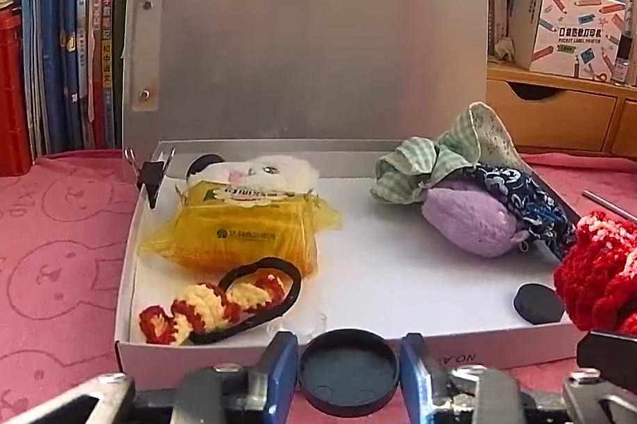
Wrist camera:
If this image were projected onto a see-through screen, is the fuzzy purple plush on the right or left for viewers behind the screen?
left
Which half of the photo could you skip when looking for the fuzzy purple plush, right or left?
left
